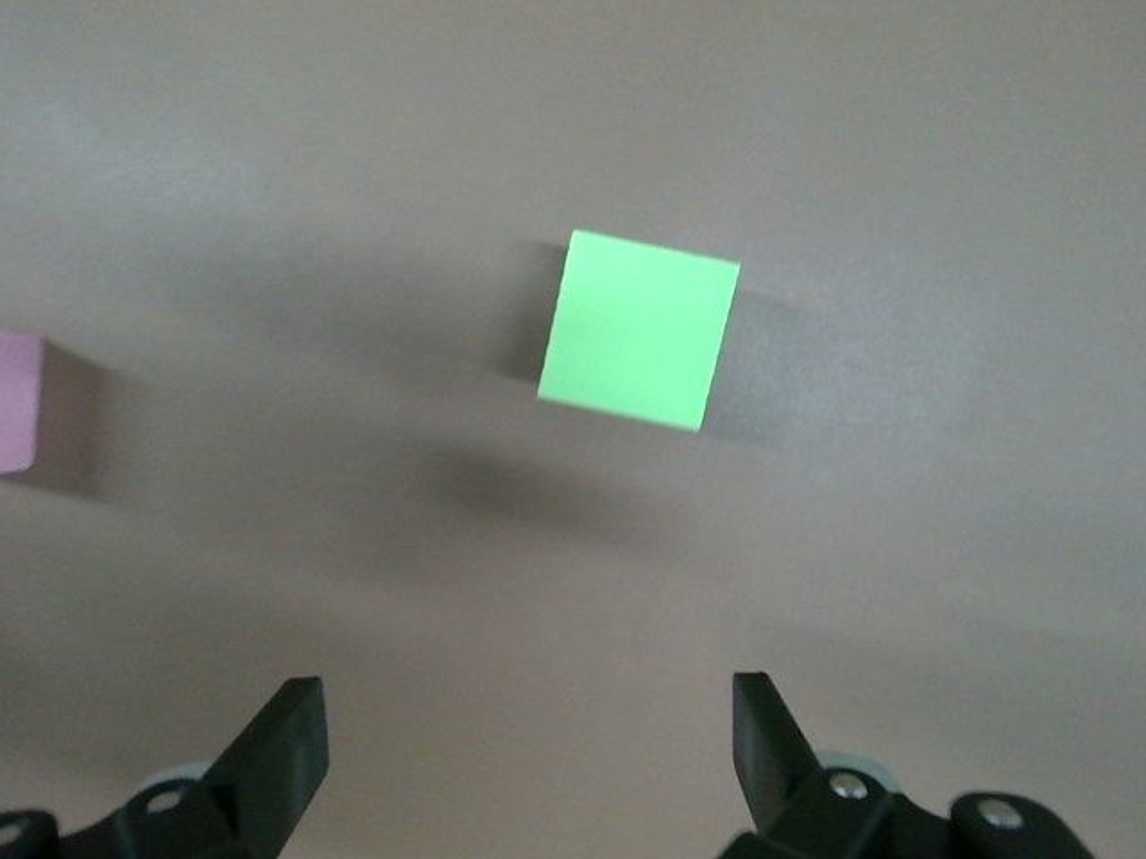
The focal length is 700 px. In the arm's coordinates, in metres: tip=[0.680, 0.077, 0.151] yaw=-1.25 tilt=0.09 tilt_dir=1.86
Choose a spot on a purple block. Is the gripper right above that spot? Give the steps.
Purple block: pixel (22, 349)
Going straight down, the gripper lands at: (580, 522)
Gap right in the image ~ -0.257 m
Gap up in the image ~ 0.083 m
Image right, in the arm's axes = (cos(yaw), sin(yaw)) = (cos(-1.25), sin(-1.25)) = (0.315, -0.949)
Image up, in the arm's axes = (-sin(yaw), cos(yaw)) = (0.949, 0.315)
Move = gap right * image right + gap up * image up = -0.257 * (0.315, -0.949) + 0.083 * (0.949, 0.315) = (-0.002, 0.270) m
New position = tip + move = (0.680, 0.077) + (-0.002, 0.270) = (0.678, 0.347) m
Distance to move = sqrt((-0.002)**2 + 0.270**2) = 0.270 m
Lined up (within 0.02 m)? 0.270 >= 0.02, so no
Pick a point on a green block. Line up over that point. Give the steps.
Green block: pixel (641, 308)
Going straight down, the gripper lands at: (580, 522)
Gap right in the image ~ 0.028 m
Gap up in the image ~ 0.093 m
Image right, in the arm's axes = (cos(yaw), sin(yaw)) = (cos(-1.25), sin(-1.25)) = (0.315, -0.949)
Image up, in the arm's axes = (-sin(yaw), cos(yaw)) = (0.949, 0.315)
Move = gap right * image right + gap up * image up = 0.028 * (0.315, -0.949) + 0.093 * (0.949, 0.315) = (0.097, 0.003) m
New position = tip + move = (0.680, 0.077) + (0.097, 0.003) = (0.777, 0.080) m
Distance to move = sqrt(0.097**2 + 0.003**2) = 0.097 m
Lined up before the move (within 0.02 m)? 0.097 >= 0.02, so no
